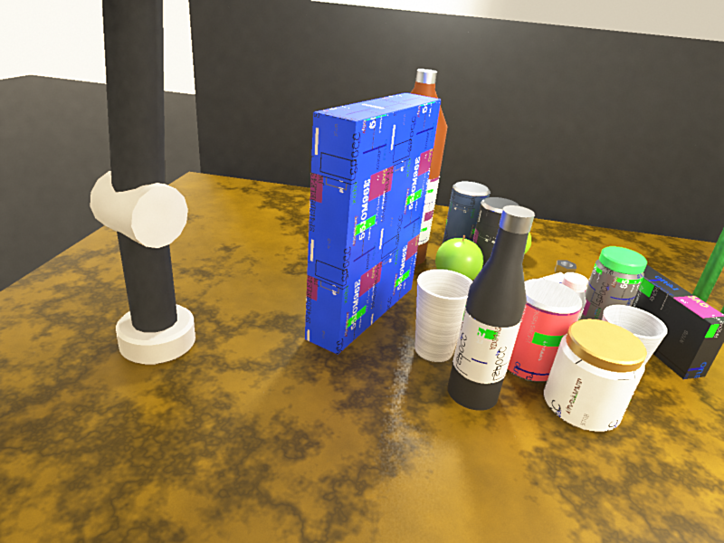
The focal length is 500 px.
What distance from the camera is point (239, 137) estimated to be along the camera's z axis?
1.220 metres

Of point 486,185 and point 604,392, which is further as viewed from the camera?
point 486,185

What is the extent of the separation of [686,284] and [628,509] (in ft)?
1.885

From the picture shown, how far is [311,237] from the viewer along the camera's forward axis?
0.579m

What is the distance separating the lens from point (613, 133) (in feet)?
3.569

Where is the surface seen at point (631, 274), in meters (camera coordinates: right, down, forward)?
(0.351, 0.004, 0.647)

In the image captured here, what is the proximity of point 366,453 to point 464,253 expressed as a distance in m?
0.385

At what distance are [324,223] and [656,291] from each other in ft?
1.539

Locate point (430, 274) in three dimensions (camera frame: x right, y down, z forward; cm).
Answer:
(8.7, 0.4, 63.4)

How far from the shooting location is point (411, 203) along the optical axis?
678 millimetres

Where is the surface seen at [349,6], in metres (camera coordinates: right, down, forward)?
(-0.026, -0.560, 1.050)

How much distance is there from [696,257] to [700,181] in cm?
21.8

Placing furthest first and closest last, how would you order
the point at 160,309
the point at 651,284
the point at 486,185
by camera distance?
1. the point at 486,185
2. the point at 651,284
3. the point at 160,309

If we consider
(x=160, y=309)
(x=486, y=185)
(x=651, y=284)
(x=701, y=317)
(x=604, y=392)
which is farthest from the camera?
(x=486, y=185)

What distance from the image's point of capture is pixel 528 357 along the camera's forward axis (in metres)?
0.600

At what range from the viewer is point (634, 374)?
0.515 metres

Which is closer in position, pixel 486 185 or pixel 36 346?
pixel 36 346

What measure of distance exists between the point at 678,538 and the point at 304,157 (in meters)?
1.025

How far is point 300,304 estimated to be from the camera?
2.378 feet

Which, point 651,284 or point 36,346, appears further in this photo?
point 651,284

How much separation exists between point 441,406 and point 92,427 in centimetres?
36.6

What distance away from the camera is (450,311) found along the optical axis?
1.928 ft

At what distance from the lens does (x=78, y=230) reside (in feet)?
7.402
